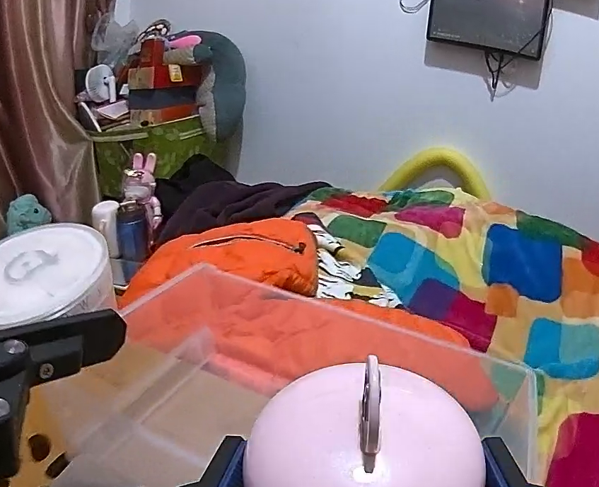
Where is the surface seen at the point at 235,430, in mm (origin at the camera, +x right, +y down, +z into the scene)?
(-45, 123, 273)

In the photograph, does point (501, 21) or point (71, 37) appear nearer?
point (501, 21)

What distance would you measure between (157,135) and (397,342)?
1.507 metres

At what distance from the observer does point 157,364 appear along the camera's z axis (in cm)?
29.3

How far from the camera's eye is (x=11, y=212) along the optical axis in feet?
5.025

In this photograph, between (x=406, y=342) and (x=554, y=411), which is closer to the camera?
(x=406, y=342)

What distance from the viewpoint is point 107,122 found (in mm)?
1690

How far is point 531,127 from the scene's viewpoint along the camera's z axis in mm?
1367

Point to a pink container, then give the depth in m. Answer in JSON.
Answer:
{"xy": [363, 470], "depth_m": 0.078}

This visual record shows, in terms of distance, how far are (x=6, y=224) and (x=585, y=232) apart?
92.56 inches

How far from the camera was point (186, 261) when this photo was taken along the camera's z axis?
1.540ft

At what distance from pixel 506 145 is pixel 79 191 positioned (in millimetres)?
1738

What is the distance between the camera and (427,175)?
161.5 cm

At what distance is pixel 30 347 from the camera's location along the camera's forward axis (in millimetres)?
109

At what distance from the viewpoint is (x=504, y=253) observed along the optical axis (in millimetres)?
711

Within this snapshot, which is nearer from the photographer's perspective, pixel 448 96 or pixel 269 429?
pixel 269 429

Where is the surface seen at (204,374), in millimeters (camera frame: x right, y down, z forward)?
(-76, 100, 327)

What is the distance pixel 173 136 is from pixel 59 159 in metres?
0.543
